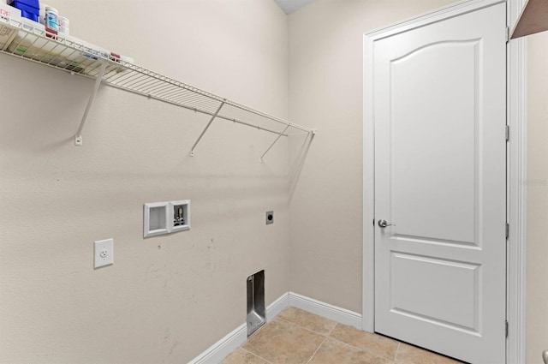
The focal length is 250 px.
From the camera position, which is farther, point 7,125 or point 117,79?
point 117,79

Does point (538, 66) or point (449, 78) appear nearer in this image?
point (538, 66)

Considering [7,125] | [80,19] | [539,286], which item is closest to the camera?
[7,125]

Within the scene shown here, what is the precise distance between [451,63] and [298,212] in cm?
161

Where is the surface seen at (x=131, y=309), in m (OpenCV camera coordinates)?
(-0.70, 0.62, 1.25)

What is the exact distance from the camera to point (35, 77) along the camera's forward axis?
3.11 ft

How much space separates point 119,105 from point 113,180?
0.35m

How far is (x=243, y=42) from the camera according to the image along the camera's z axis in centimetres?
192

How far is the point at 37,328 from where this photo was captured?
964 mm

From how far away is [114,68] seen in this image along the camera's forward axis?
3.22 ft

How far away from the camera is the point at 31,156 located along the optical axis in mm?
944

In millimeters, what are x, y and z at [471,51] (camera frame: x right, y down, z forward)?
(1280, -844, 1651)

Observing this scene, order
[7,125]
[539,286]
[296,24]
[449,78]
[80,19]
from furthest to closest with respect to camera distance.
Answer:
1. [296,24]
2. [449,78]
3. [539,286]
4. [80,19]
5. [7,125]

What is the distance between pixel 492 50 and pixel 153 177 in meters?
2.17

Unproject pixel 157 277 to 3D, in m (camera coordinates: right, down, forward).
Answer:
(-0.62, 0.51, 1.36)

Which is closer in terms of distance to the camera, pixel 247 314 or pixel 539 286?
pixel 539 286

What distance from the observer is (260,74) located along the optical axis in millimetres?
2098

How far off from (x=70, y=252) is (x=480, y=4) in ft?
8.62

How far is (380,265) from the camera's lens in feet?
6.51

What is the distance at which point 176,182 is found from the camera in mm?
1451

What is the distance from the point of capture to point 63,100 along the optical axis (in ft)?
3.34

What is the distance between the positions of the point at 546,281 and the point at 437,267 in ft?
1.96
